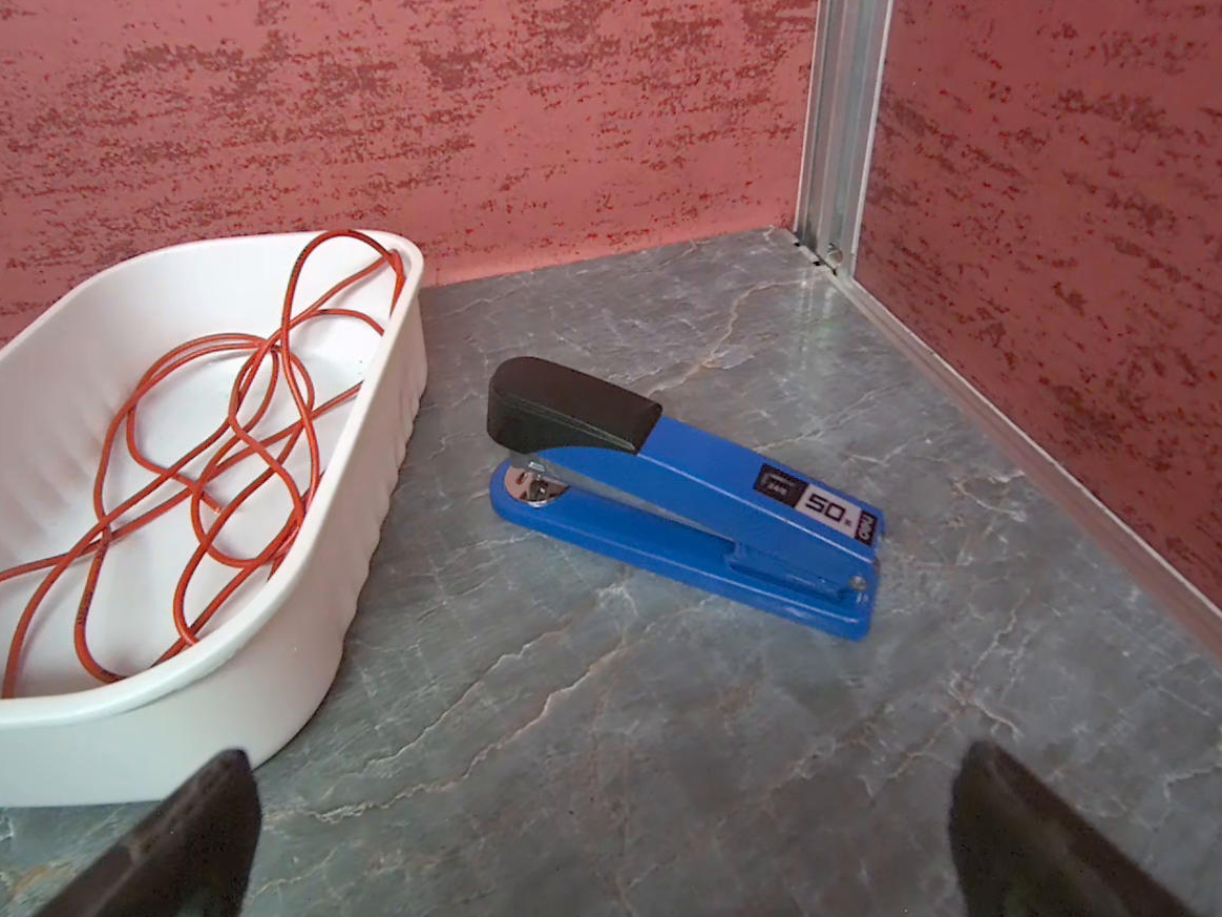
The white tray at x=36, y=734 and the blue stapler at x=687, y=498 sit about 182 millimetres from each other.
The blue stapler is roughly 52 millimetres across.
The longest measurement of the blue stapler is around 139 millimetres.
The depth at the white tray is 165 millimetres.
